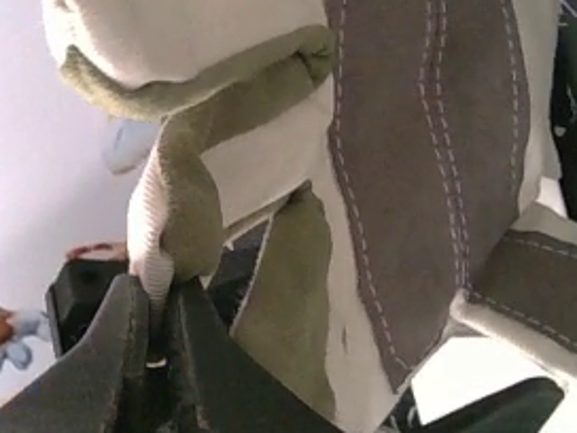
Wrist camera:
camera range to pixel (x=323, y=421) = 84 millimetres
estimated depth of pixel (x=191, y=9) = 127 millimetres
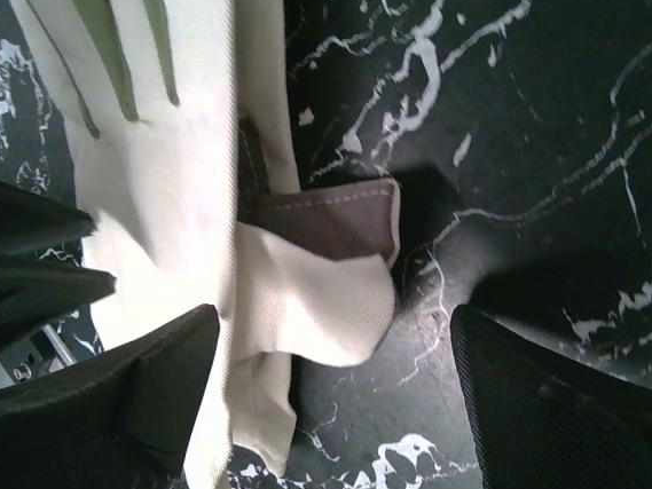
camera range to pixel (x=144, y=96) = 173 millimetres
estimated depth of pixel (x=458, y=172) = 143 millimetres
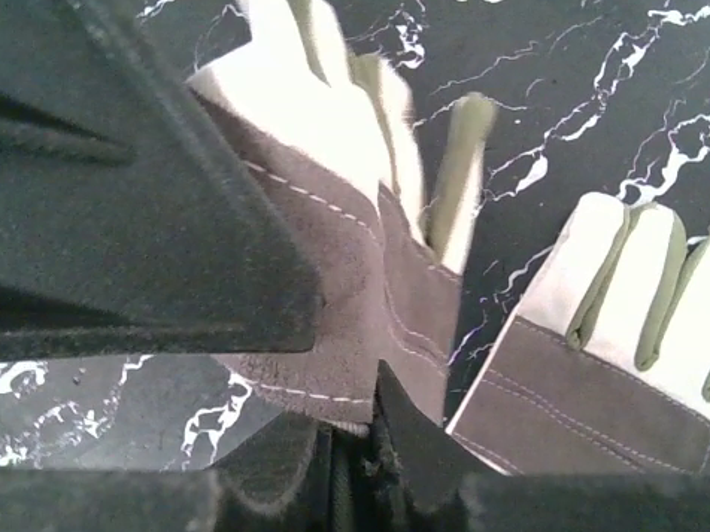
camera range to pixel (x=149, y=291) = 72 millimetres
estimated depth of pixel (x=106, y=213) = 68 millimetres
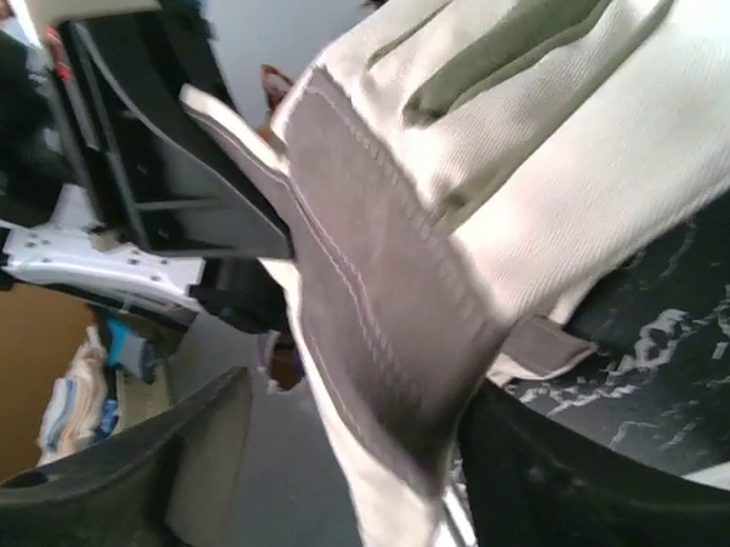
camera range to pixel (x=39, y=123) = 286 millimetres
estimated depth of pixel (x=167, y=386) = 849 millimetres
